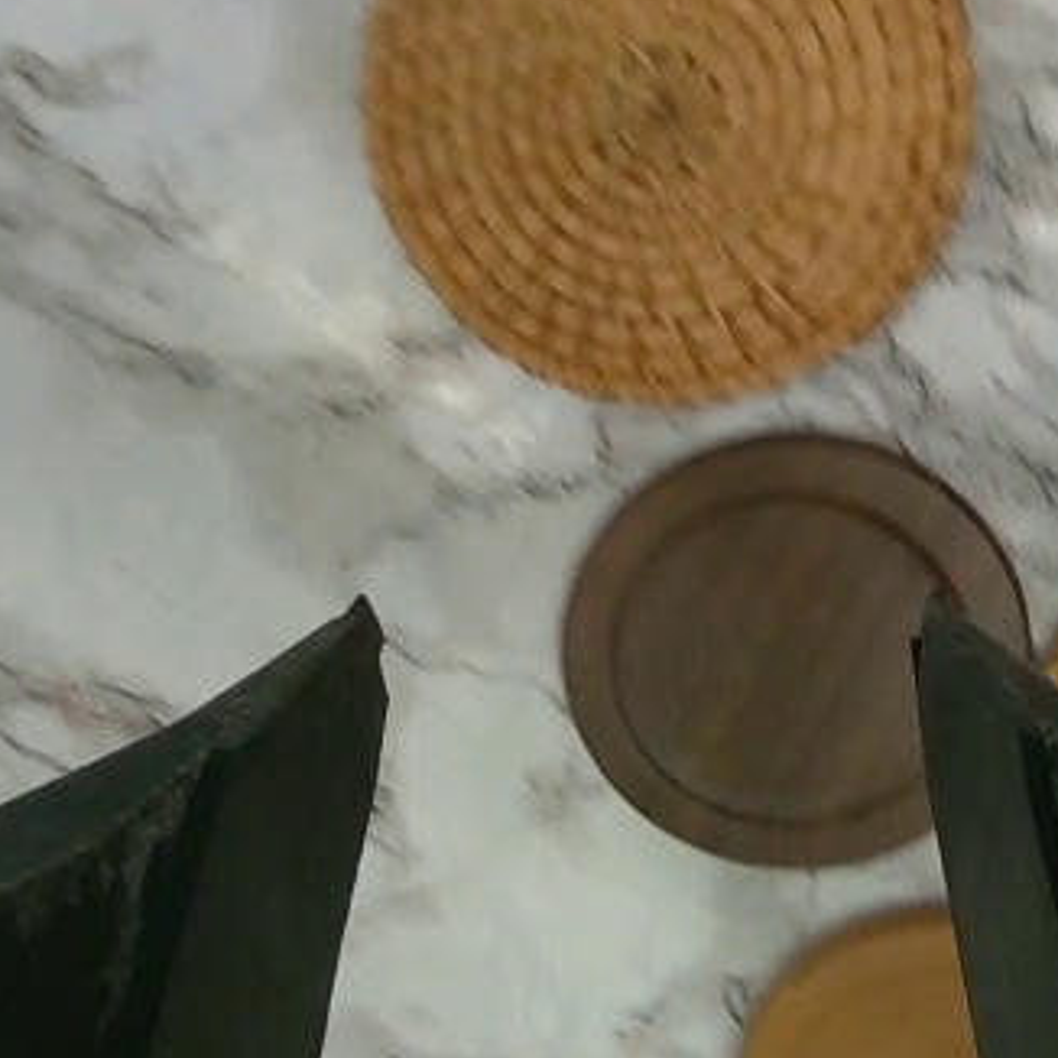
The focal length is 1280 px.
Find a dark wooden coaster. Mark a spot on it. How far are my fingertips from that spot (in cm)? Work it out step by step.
Where the fingertips would meet: at (647, 643), depth ~ 14.9 cm
Dark wooden coaster: at (744, 605), depth ~ 24.3 cm
Ahead = object depth - fingertip depth = 24.3 - 14.9 = 9.4 cm
Right of the fingertips ~ 1.5 cm
Down from the fingertips ~ 0.5 cm
Straight-line distance = sqrt(ahead**2 + right**2 + down**2) = sqrt(9.4**2 + 1.5**2 + 0.5**2) = 9.5 cm
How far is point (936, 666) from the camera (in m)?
0.136
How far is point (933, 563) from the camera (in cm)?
23.7
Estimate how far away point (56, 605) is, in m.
0.262
